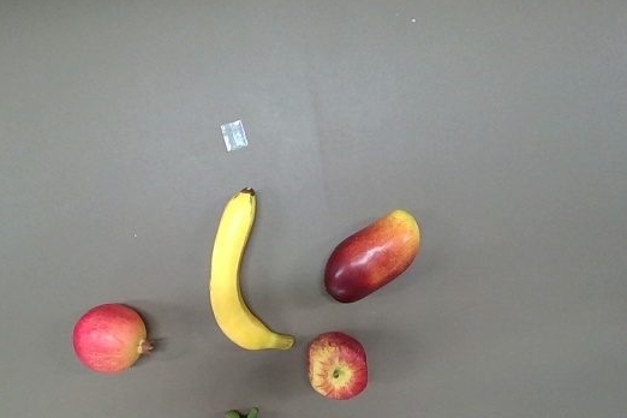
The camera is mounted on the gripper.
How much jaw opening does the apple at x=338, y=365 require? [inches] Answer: I'd put it at 2.5 in.
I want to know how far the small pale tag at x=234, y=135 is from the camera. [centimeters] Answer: 51.9 cm from the camera.
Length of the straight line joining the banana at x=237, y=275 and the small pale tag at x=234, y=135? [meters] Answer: I'd say 0.157 m.
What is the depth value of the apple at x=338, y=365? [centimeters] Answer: About 50.0 cm.
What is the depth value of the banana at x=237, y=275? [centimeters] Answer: It's 52.3 cm away.
